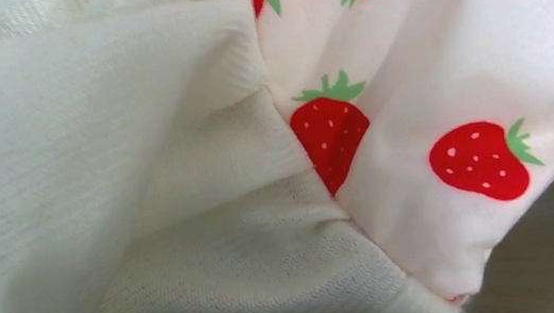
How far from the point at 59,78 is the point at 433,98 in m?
0.058

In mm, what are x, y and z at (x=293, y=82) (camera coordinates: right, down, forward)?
(3, -13, 84)

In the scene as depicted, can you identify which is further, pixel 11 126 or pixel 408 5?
pixel 408 5

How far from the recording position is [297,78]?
0.084 meters

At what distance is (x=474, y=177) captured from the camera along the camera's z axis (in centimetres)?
7.8

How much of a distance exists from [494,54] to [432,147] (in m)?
0.018

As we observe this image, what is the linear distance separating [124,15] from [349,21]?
41 mm

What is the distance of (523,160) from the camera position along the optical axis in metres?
0.080

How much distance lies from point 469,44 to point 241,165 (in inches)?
1.67

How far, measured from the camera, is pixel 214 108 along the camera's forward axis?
0.074 meters

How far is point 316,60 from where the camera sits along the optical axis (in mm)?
86

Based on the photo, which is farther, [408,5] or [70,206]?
[408,5]

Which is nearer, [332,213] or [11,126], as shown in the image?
[11,126]

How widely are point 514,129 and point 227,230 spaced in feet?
0.171

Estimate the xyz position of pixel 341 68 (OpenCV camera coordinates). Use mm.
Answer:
(12, -16, 85)

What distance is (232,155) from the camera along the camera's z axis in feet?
0.243

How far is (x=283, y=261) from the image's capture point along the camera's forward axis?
0.250 feet

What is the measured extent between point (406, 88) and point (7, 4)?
6.9 centimetres

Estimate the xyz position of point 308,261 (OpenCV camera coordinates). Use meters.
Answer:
(0.005, 0.018, 0.076)

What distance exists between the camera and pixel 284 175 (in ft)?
0.253

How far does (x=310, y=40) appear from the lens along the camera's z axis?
3.39 inches
